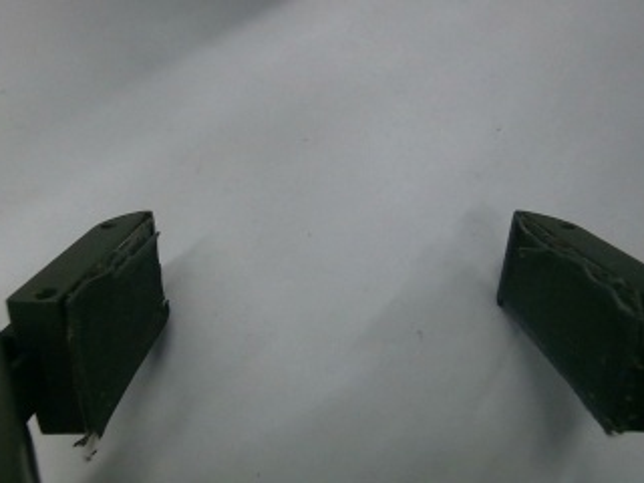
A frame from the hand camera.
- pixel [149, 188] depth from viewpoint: 0.115 m
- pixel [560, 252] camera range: 0.078 m
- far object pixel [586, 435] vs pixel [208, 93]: Pixel [208, 93]
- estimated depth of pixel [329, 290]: 0.105 m
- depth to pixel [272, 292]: 0.104 m
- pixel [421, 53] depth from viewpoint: 0.141 m
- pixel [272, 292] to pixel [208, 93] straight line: 0.067 m
